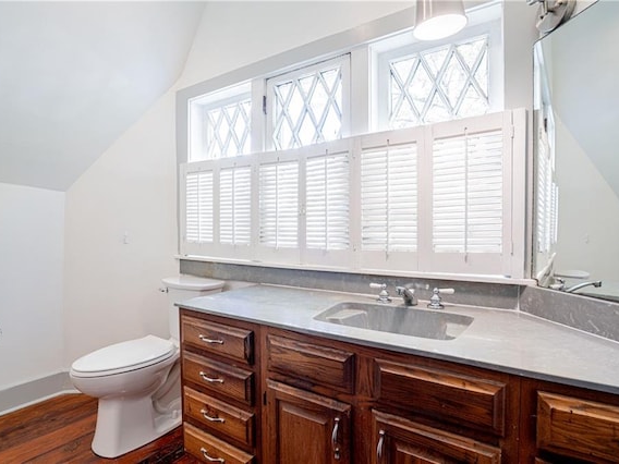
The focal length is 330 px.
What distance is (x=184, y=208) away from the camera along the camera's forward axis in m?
2.44

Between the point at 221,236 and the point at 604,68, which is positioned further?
the point at 221,236

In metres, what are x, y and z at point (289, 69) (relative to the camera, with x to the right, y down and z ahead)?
(-0.12, -0.96, 1.98)

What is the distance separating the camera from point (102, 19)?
190 cm

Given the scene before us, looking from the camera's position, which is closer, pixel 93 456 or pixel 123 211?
pixel 93 456

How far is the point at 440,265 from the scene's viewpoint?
1.45 metres

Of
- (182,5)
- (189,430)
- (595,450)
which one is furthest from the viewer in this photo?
(182,5)

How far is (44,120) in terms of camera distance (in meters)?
2.06

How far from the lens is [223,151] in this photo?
2.42 m

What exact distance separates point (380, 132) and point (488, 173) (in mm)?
520

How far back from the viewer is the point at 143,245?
253 centimetres

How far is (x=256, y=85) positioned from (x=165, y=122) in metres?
0.85

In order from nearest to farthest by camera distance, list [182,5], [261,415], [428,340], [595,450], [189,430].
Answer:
[595,450] < [428,340] < [261,415] < [189,430] < [182,5]

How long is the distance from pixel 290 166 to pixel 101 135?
4.71 ft

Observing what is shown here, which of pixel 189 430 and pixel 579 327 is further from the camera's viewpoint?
pixel 189 430

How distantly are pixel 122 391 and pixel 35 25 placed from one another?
75.1 inches

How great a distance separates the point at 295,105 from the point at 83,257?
1876 mm

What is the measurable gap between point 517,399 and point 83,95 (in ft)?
8.60

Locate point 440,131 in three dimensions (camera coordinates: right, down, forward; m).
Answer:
(0.57, -0.44, 1.43)

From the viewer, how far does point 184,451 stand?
1744 mm

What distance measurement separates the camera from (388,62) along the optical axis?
66.7 inches

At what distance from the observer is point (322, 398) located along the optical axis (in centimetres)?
115

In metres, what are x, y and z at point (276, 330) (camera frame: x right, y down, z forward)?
(-0.12, 0.37, 1.26)
